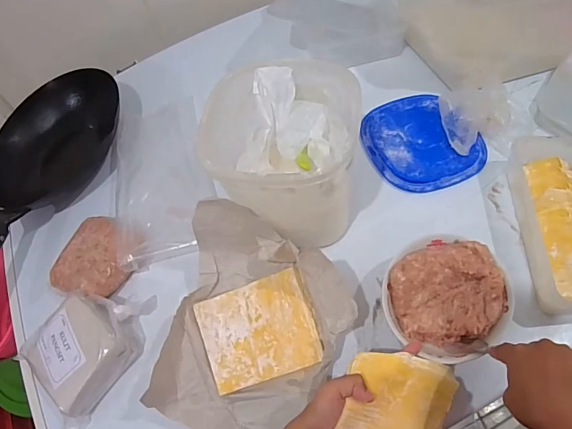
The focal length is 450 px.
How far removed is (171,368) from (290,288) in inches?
6.49

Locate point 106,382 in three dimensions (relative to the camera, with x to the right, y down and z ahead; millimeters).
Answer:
(-234, 202, 509)

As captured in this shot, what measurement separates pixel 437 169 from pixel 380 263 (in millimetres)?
159

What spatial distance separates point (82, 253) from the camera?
60.3cm

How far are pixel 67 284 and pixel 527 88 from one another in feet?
2.58

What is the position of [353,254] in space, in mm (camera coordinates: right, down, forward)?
(85, 50, 561)

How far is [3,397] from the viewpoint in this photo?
3.383 ft

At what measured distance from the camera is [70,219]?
0.69 metres

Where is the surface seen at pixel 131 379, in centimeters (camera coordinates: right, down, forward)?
(-21.1, 21.1, 54.1)

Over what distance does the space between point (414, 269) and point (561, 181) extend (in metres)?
0.27

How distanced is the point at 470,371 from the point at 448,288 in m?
0.10

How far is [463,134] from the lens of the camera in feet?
1.93

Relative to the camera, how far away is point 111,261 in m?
0.58

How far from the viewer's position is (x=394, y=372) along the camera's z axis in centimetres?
40.5

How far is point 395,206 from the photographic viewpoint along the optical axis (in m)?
0.59

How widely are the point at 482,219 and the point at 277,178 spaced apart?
0.31 m

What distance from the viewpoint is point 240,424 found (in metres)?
0.47

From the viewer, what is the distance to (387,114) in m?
0.65
